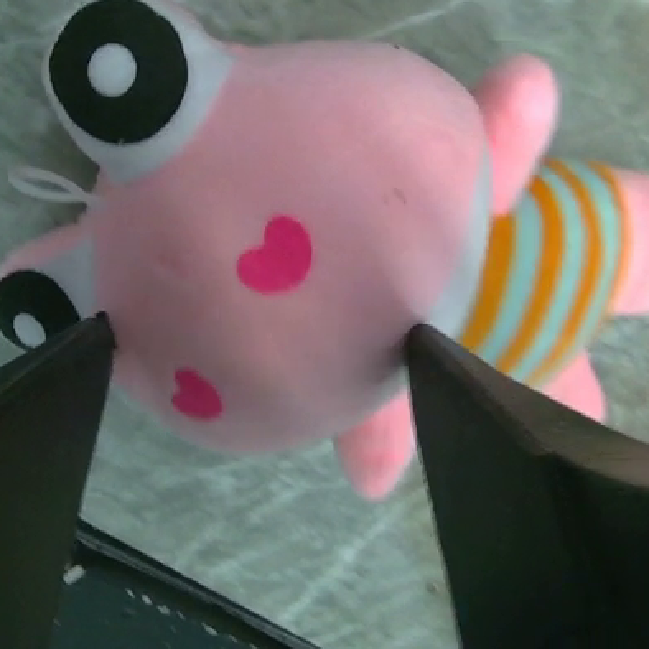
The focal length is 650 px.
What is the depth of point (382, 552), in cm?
34.8
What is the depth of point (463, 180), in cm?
13.6
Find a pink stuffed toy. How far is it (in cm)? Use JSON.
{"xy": [302, 203], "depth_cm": 12.7}
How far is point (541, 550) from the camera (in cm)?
7.1
